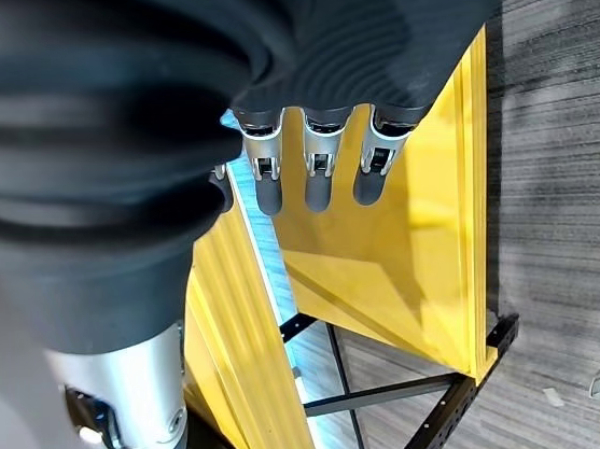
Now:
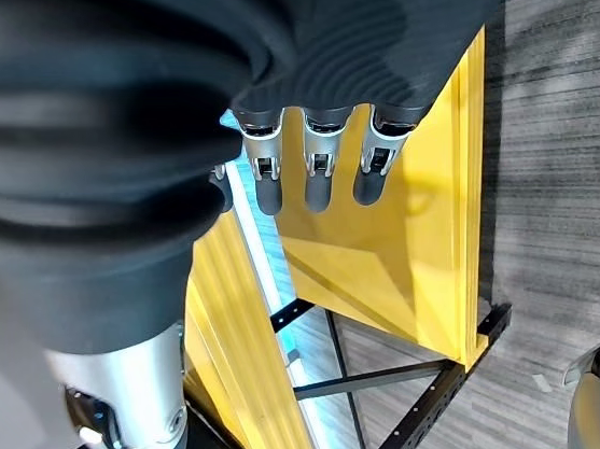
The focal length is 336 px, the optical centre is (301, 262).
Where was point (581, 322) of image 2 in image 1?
[591, 332]
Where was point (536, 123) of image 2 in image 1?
[538, 131]
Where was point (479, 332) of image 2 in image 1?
[488, 344]
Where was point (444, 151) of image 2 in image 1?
[448, 157]
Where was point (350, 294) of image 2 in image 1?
[353, 307]
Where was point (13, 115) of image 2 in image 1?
on the gripper
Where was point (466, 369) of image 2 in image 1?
[477, 383]
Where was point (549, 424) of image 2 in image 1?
[562, 441]
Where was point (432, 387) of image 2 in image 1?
[442, 402]
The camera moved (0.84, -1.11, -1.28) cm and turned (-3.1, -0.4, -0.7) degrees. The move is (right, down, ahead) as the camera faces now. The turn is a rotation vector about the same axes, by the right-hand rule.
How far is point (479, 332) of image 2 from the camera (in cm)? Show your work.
In image 1: (488, 344)
Lens distortion: small
Corrected for the turn = (488, 344) rotated by (3.1, 0.4, 0.7) degrees = (488, 328)
Parallax in x = 488 - 479 = 9 px, too small to triangulate
Depth by eye ≈ 63.6 cm
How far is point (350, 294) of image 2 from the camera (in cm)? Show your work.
In image 1: (353, 307)
Lens distortion: small
Corrected for the turn = (353, 307) rotated by (3.1, 0.4, 0.7) degrees = (355, 289)
Parallax in x = 355 - 350 = 5 px, too small to triangulate
Depth by eye ≈ 71.8 cm
